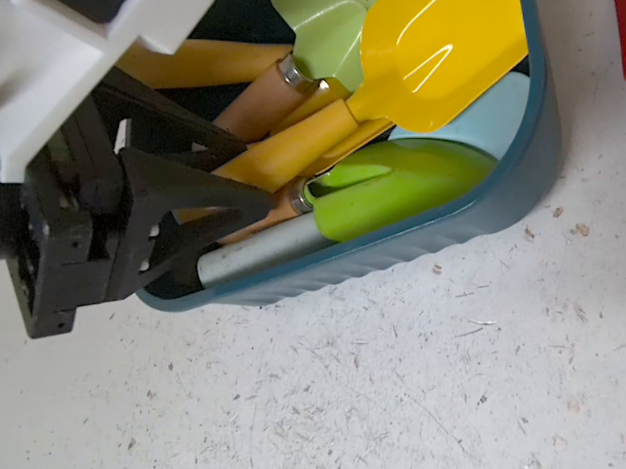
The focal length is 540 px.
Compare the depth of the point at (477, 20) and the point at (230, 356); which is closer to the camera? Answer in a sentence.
Depth-wise, of the point at (477, 20) and the point at (230, 356), the nearer is the point at (477, 20).
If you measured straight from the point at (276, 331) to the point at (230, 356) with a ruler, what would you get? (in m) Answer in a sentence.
The estimated distance from the point at (230, 356) to the point at (276, 331) is 0.038m.
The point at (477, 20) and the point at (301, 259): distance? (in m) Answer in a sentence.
The estimated distance from the point at (301, 259) to the point at (477, 20) is 0.132m.
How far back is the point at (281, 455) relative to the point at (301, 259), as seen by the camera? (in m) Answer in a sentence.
The point at (281, 455) is more remote from the camera than the point at (301, 259) by 0.046m.
